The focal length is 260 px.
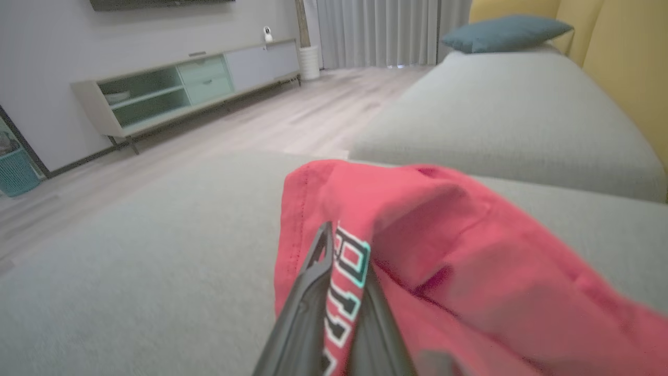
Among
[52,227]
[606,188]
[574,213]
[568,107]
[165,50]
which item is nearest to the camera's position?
[574,213]

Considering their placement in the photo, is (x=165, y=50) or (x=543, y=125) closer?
(x=543, y=125)

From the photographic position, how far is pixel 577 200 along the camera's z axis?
0.258 m

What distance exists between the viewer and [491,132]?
47.1 cm

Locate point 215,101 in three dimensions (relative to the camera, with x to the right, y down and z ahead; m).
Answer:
(-1.018, -0.916, 2.175)

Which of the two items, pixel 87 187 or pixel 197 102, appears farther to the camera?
pixel 197 102

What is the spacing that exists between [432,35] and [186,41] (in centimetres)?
266.4

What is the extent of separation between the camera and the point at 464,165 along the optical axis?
18.52 inches

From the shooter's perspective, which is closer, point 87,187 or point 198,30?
point 87,187

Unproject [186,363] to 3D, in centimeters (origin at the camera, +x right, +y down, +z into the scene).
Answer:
(-10.2, 10.6, 17.4)

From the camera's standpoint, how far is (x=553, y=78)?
708mm

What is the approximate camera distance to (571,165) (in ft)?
1.303

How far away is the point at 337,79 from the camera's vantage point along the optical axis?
3.100 metres

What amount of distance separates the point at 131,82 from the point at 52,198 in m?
0.893

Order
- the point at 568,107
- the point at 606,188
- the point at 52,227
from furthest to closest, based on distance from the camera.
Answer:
the point at 52,227
the point at 568,107
the point at 606,188

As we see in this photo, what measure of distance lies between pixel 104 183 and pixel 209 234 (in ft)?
5.408

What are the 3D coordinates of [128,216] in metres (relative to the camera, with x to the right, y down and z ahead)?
(-0.291, 0.011, 0.357)

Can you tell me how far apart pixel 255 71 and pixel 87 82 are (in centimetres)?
132.3

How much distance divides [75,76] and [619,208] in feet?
8.457

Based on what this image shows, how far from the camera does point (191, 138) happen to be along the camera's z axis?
6.271 feet

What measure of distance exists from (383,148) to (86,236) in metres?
0.513

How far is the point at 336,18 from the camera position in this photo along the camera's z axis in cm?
344.9

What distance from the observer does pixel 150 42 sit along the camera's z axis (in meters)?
1.935
